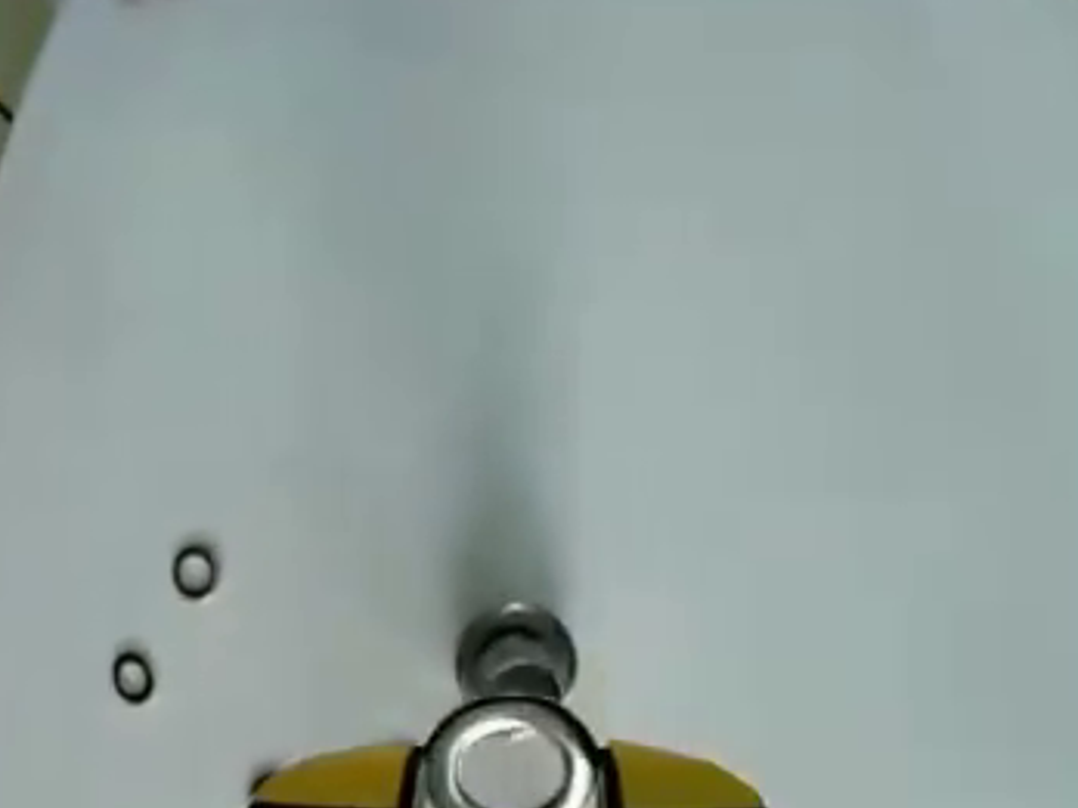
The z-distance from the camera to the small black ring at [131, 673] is 19.7 centimetres.
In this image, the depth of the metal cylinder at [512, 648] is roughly 15.3 centimetres.
